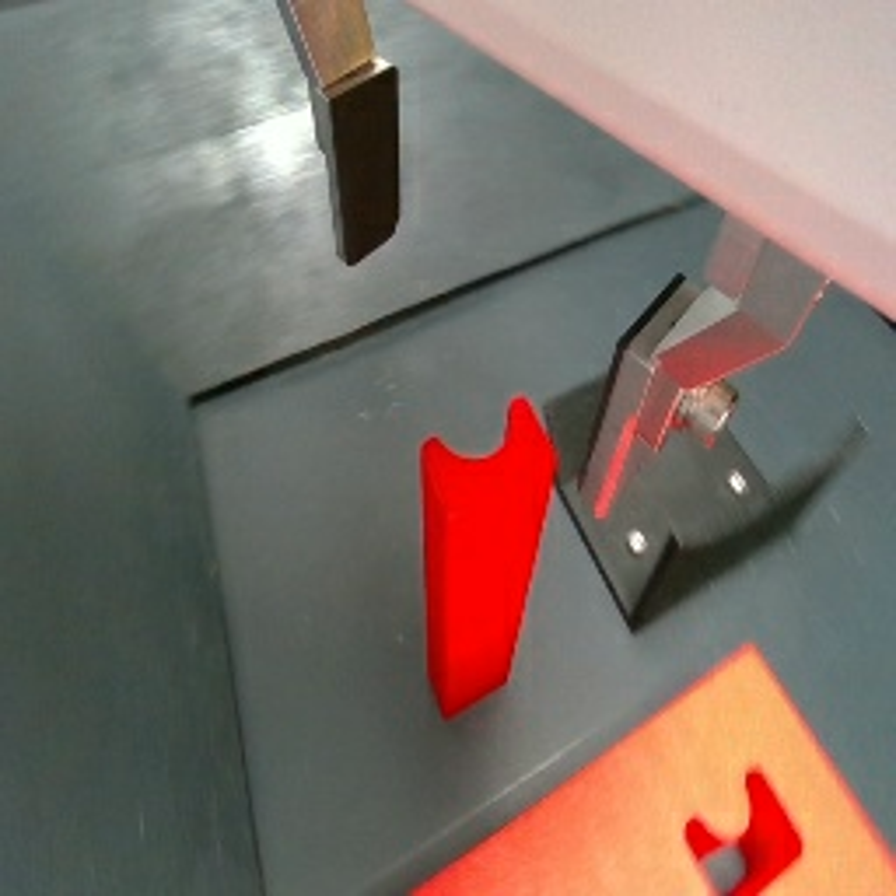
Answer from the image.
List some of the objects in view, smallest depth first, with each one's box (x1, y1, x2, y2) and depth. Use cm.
red plastic block: [420, 399, 556, 718], 16.9 cm
red plastic block: [416, 648, 896, 896], 22.3 cm

